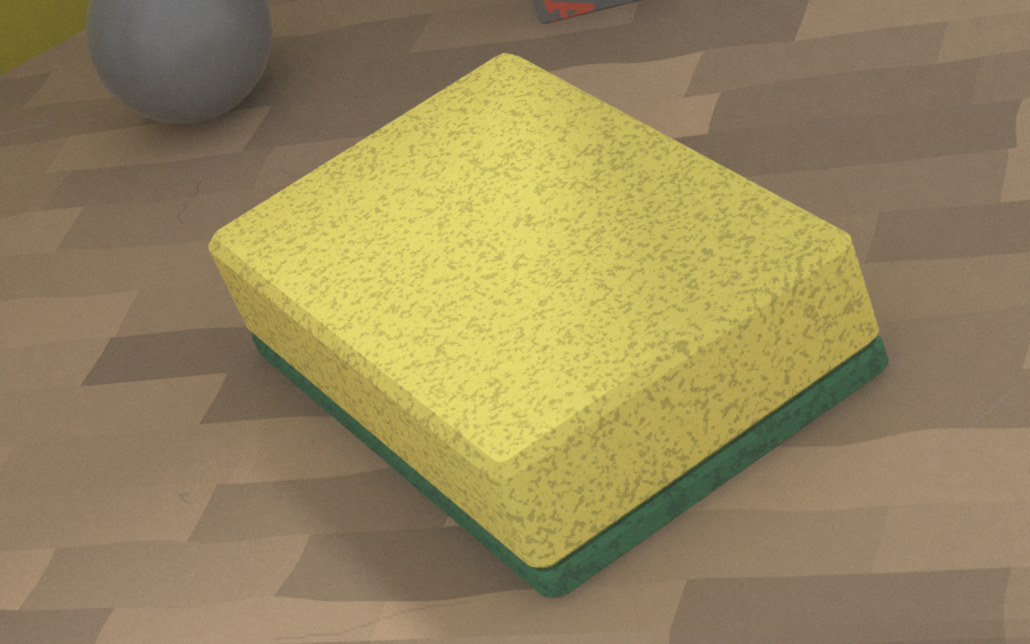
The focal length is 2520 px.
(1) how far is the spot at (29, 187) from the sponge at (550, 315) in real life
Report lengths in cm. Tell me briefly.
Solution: It comes to 20.5 centimetres.
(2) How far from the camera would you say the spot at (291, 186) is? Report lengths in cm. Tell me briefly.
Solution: I'd say 49.2 centimetres.
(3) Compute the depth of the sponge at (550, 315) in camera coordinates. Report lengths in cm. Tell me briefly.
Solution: 42.9 centimetres, roughly.
